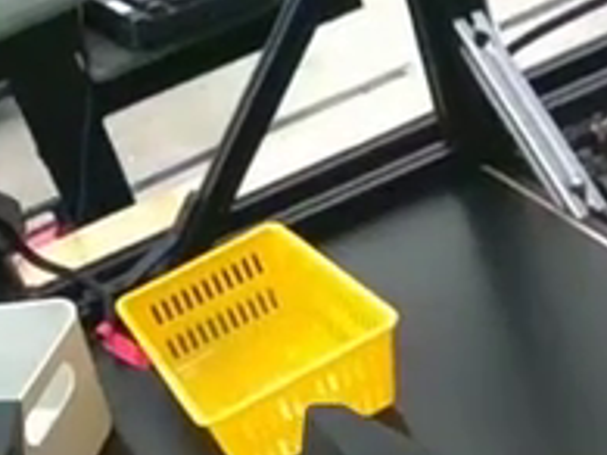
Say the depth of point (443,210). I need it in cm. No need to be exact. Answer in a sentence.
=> From where the picture was taken, point (443,210) is about 72cm away.
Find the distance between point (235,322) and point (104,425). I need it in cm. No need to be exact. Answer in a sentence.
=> In the real scene, point (235,322) and point (104,425) are separated by 11cm, point to point.
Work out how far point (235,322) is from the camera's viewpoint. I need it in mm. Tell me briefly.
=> The estimated depth of point (235,322) from the camera is 639mm.
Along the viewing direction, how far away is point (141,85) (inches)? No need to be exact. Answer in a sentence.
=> From where the picture was taken, point (141,85) is about 41in away.
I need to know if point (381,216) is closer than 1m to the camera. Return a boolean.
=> True
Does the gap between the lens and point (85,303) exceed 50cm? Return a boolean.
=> True
